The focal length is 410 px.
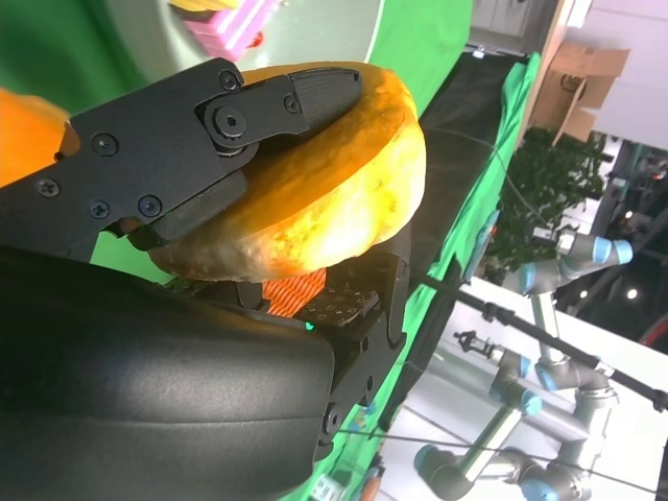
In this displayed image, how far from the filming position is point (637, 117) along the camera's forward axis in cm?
250.0

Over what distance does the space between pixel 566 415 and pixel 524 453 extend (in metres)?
0.222

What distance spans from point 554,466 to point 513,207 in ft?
12.039

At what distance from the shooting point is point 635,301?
17.686ft

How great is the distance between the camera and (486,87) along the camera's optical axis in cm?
120.7

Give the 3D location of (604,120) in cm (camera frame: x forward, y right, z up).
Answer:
(260.8, 172.5, 83.6)

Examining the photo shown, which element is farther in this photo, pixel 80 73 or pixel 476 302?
pixel 476 302

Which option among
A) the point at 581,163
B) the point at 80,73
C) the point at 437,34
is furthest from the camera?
the point at 581,163

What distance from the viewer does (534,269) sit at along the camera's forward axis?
1615mm

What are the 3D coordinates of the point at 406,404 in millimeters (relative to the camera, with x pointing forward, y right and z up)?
(1957, 327, -750)

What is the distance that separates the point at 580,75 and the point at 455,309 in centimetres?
142.8

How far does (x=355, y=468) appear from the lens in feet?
3.627

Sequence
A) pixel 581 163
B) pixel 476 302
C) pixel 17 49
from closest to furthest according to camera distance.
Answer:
pixel 17 49 → pixel 476 302 → pixel 581 163

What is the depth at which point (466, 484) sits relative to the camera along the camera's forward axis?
1319 millimetres

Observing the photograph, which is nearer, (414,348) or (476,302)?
(476,302)

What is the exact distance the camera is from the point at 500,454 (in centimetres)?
156.0

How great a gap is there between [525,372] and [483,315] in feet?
2.368

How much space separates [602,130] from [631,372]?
5.413ft

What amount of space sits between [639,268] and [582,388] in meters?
4.895

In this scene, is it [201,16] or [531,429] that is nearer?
[201,16]

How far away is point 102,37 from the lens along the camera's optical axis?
0.733 feet

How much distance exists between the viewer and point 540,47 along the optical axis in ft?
6.984

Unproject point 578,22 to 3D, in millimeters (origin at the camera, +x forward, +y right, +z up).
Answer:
(2131, 1272, 1204)
